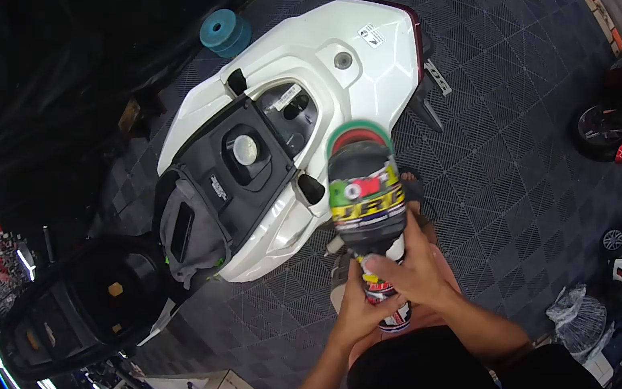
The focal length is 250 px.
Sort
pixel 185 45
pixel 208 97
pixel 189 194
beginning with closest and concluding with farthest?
pixel 208 97 → pixel 189 194 → pixel 185 45

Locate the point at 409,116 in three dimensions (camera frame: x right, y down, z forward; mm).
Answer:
(451, -358, 1028)

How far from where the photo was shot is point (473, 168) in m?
1.022

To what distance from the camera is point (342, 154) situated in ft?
0.778

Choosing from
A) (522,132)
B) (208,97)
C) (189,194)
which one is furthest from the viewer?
(522,132)

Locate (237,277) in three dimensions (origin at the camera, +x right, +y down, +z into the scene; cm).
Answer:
(-18.0, 19.9, 55.4)

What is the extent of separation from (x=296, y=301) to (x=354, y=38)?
1365mm

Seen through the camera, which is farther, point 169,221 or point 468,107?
point 468,107

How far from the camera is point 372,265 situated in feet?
0.779

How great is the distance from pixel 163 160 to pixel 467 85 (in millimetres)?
1279

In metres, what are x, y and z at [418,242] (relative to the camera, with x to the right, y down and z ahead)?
(0.121, 0.055, 0.256)

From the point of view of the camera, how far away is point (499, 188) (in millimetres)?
994

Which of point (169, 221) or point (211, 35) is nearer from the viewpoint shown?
point (169, 221)

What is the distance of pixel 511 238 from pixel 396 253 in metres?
1.267

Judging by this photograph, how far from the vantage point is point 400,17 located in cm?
23.4

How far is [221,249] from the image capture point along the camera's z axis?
64.3cm

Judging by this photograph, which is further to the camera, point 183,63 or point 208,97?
point 183,63

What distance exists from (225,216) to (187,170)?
14.2 cm

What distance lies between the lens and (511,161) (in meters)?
0.945

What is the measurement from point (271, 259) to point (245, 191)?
5.29 inches

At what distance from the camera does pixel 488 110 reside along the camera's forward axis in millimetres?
936

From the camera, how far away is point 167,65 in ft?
3.636

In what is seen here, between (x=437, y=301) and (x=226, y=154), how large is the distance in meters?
0.422
